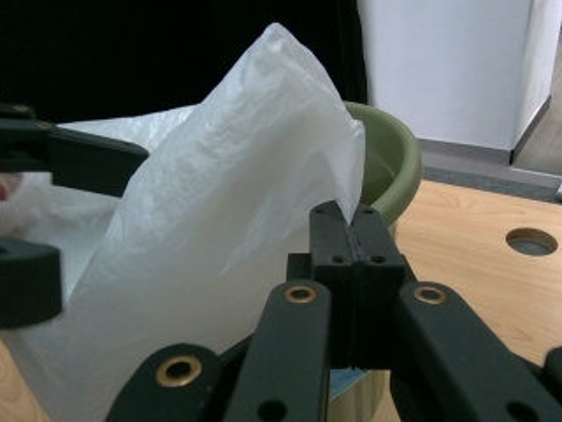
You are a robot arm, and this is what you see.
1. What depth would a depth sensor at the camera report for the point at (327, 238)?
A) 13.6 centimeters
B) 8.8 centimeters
B)
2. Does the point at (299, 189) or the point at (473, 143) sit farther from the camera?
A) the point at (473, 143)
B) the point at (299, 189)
A)
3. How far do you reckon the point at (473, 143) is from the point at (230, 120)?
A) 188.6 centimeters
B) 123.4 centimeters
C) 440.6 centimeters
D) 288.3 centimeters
A)
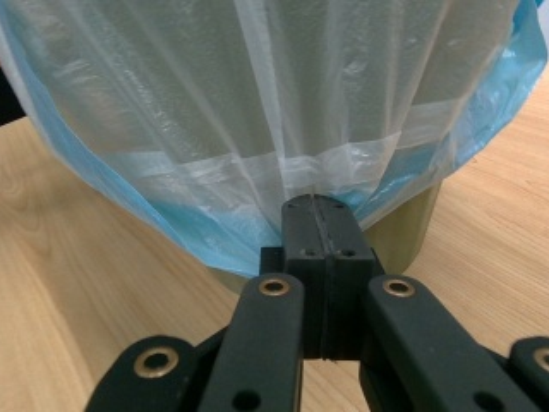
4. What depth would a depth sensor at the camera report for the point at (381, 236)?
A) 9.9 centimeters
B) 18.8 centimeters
B)
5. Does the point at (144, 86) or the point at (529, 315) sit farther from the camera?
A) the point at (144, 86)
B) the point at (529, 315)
B)
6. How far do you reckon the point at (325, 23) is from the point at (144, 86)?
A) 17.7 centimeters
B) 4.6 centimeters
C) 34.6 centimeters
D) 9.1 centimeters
B)
